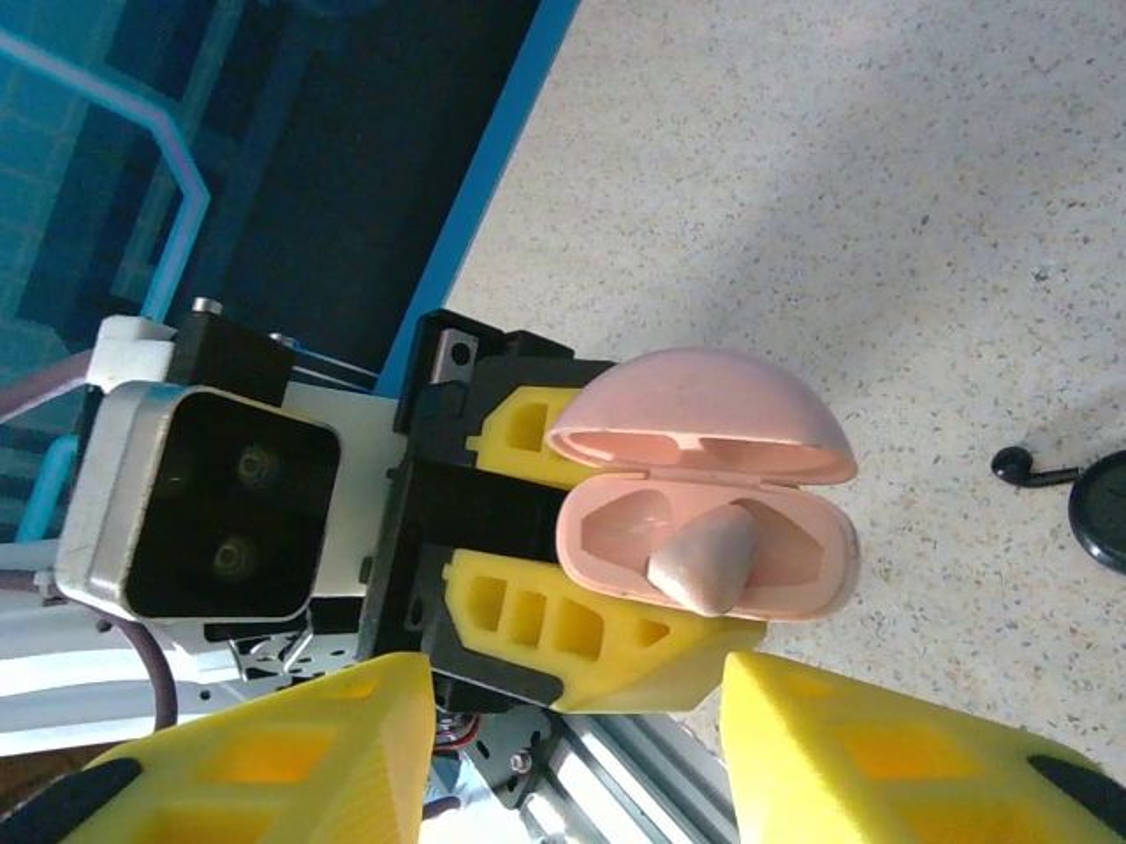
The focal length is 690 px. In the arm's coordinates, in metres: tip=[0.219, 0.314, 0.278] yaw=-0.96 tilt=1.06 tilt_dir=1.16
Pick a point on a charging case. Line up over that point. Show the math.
Charging case: pixel (694, 431)
Spot straight below the gripper: (1027, 691)
Gap right in the image ≈ 0.015 m (as if seen from straight overhead; perspective puts the point's pixel left of the landing spot)
Gap up in the image ≈ 0.036 m
Image right, in the arm's axes = (cos(yaw), sin(yaw)) = (cos(-0.96), sin(-0.96)) = (0.574, -0.819)
Image up, in the arm's axes = (-sin(yaw), cos(yaw)) = (0.819, 0.574)
Move = gap right · image right + gap up · image up = 0.015 · (0.574, -0.819) + 0.036 · (0.819, 0.574) = (0.038, 0.008) m
Target = tip + move = (0.219, 0.314) + (0.038, 0.008) = (0.257, 0.322) m
Length of the move = √(0.038² + 0.008²) = 0.039 m
Lined up before the move (within 0.02 m)? 0.039 ≥ 0.02, so no
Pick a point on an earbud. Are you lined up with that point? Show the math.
Earbud: pixel (1010, 465)
Spot straight below the gripper: (1027, 691)
Gap right in the image ≈ 0.016 m (as if seen from straight overhead; perspective puts the point's pixel left of the landing spot)
Gap up in the image ≈ 0.090 m
Image right, in the arm's axes = (cos(yaw), sin(yaw)) = (cos(-0.96), sin(-0.96)) = (0.574, -0.819)
Image up, in the arm's axes = (-sin(yaw), cos(yaw)) = (0.819, 0.574)
Move = gap right · image right + gap up · image up = 0.016 · (0.574, -0.819) + 0.090 · (0.819, 0.574) = (0.083, 0.039) m
Target = tip + move = (0.219, 0.314) + (0.083, 0.039) = (0.302, 0.353) m
Length of the move = √(0.083² + 0.039²) = 0.092 m
Lined up (within 0.02 m)? 0.092 ≥ 0.02, so no
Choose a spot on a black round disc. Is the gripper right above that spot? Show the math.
Black round disc: pixel (1096, 505)
Spot straight below the gripper: (1027, 691)
Gap right in the image ≈ 0.042 m
Gap up in the image ≈ 0.066 m
Image right, in the arm's axes = (cos(yaw), sin(yaw)) = (cos(-0.96), sin(-0.96)) = (0.574, -0.819)
Image up, in the arm's axes = (-sin(yaw), cos(yaw)) = (0.819, 0.574)
Move = gap right · image right + gap up · image up = 0.042 · (0.574, -0.819) + 0.066 · (0.819, 0.574) = (0.078, 0.003) m
Target = tip + move = (0.219, 0.314) + (0.078, 0.003) = (0.297, 0.317) m
Length of the move = √(0.078² + 0.003²) = 0.078 m
Lined up (within 0.02 m)? 0.078 ≥ 0.02, so no
